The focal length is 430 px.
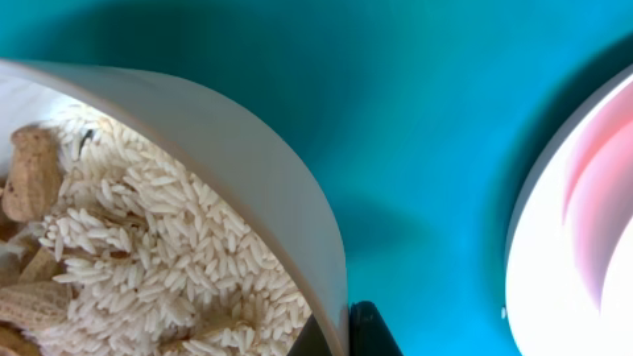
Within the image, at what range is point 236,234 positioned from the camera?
0.450ft

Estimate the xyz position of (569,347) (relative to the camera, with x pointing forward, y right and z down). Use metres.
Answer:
(0.185, 0.114, 0.076)

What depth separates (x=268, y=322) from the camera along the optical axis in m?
0.14

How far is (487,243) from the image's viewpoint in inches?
7.24

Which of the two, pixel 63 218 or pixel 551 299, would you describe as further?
pixel 551 299

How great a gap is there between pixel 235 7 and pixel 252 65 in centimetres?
2.0

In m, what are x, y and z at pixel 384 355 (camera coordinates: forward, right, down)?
(0.068, 0.011, 0.028)

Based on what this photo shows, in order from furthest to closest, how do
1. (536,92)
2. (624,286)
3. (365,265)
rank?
(365,265)
(536,92)
(624,286)

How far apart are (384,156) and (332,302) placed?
0.10 meters

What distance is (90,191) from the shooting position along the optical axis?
5.41 inches

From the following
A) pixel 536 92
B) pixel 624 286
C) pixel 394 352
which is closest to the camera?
pixel 394 352

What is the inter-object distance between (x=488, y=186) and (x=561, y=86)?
4.8 centimetres

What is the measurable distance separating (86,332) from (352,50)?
12.7 cm

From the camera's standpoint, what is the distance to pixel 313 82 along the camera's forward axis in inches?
6.15

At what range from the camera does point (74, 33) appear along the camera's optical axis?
5.89 inches

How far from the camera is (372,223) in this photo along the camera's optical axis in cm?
17.9

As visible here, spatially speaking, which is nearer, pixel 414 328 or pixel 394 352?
pixel 394 352

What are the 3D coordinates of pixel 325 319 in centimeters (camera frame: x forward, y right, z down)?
(7.7, 0.2, 2.5)

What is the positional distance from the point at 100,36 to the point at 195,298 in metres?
0.09

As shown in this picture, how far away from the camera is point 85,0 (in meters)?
0.14

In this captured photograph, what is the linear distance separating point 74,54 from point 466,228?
6.45 inches

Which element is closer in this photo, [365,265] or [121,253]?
[121,253]

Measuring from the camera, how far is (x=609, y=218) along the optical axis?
0.13m
